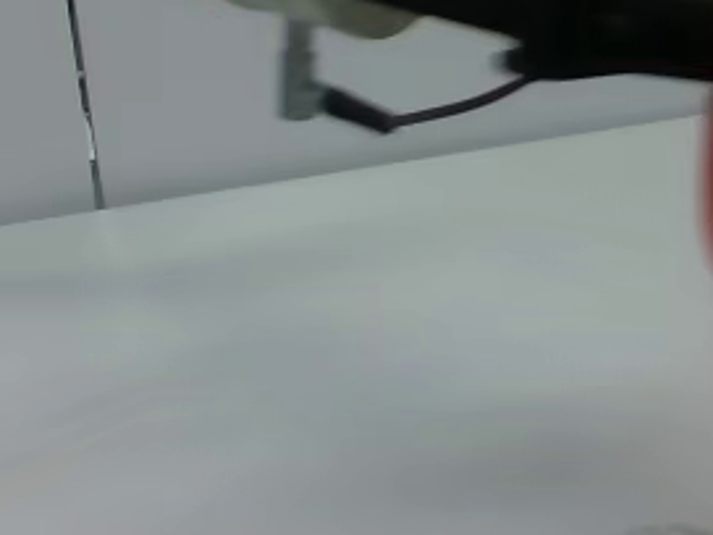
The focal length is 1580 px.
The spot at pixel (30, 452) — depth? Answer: 61.0cm.
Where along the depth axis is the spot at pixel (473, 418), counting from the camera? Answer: Around 60.9cm.
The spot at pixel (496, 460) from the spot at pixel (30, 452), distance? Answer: 17.7cm or so.
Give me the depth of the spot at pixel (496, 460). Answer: The spot at pixel (496, 460) sits about 57.9cm away.
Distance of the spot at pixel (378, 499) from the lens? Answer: 55.9cm, roughly.
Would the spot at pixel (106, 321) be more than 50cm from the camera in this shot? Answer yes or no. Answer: yes
